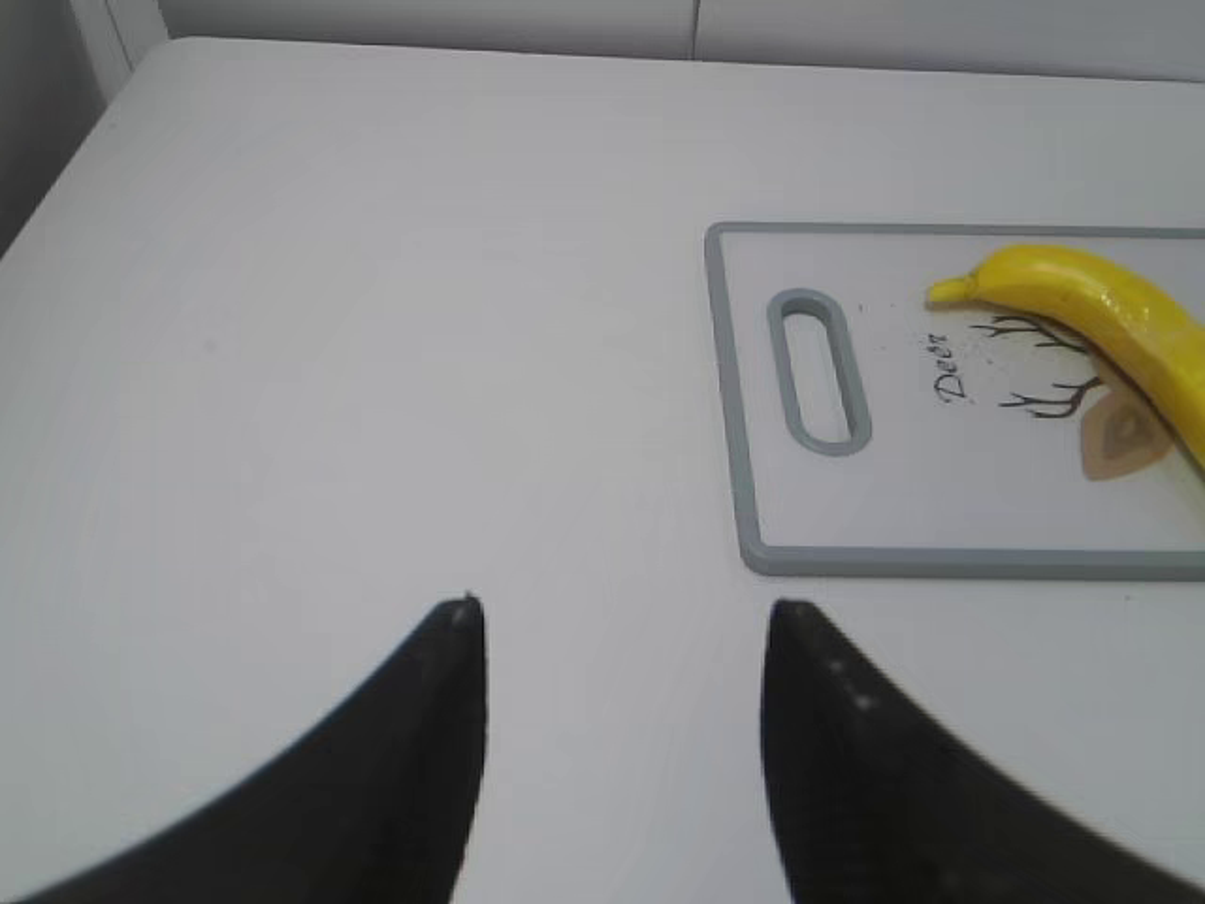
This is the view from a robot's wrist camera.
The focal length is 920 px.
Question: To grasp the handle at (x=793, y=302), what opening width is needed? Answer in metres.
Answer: 0.039 metres.

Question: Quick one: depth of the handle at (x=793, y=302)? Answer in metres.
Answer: 0.493 metres.

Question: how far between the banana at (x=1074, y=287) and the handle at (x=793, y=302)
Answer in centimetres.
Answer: 13.5 centimetres.

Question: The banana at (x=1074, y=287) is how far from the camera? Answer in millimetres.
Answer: 457 millimetres.

